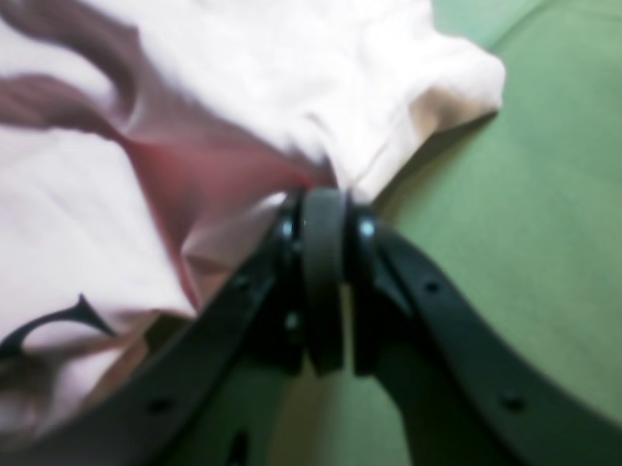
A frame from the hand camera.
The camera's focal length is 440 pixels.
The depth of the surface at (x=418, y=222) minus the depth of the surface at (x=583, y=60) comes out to -0.05 m.
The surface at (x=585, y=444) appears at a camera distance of 0.05 m.
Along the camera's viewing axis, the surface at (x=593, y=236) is 0.24 m out.
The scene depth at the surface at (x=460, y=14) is 0.28 m.
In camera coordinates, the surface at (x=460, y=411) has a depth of 0.06 m.
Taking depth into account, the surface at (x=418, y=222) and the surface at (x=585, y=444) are 0.18 m apart.
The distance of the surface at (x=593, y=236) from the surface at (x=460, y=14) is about 0.16 m.
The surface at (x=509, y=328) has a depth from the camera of 0.21 m.
